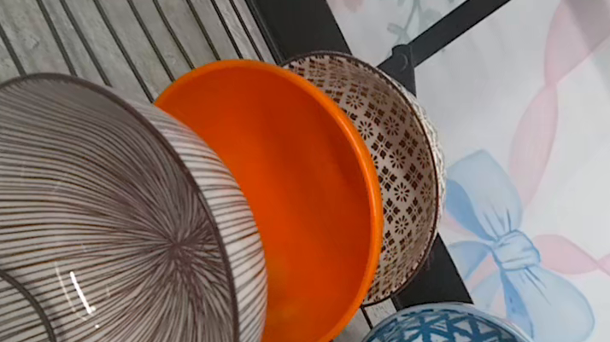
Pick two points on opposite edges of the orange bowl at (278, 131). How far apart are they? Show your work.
True span: about 10.3 cm
Edge pixels: (236, 60), (342, 329)
Span in pixels = sqrt((342 - 236)^2 + (329 - 60)^2) = 289 px
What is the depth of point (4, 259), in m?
0.196
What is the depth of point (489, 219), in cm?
40.1
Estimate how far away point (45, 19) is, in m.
0.259
